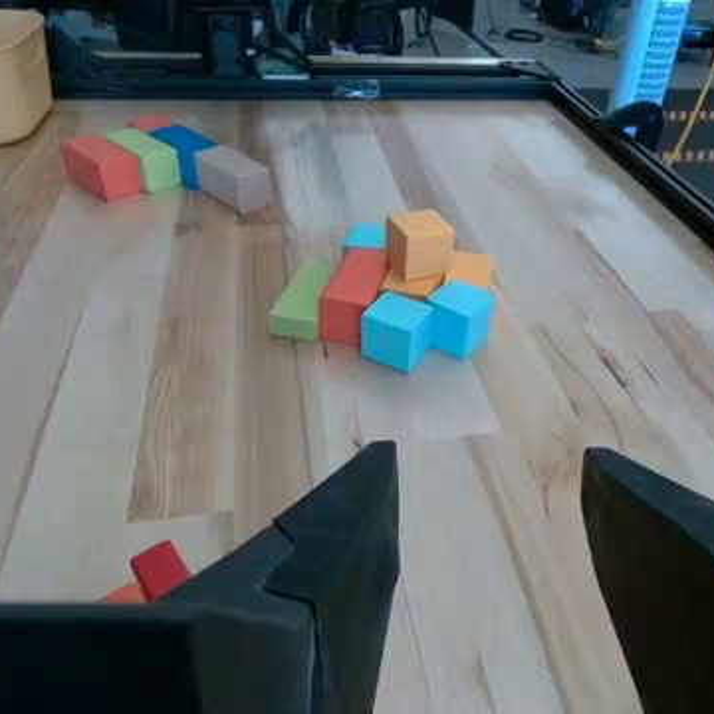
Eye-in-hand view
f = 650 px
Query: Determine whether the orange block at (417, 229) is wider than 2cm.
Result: yep
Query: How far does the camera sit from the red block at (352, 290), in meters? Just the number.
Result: 0.362
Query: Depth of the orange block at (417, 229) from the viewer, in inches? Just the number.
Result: 14.3
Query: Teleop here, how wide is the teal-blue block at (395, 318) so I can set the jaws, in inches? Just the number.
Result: 1.5
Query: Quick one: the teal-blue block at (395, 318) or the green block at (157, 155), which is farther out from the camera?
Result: green block
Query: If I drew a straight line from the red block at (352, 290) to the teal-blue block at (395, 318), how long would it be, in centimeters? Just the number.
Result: 3.4
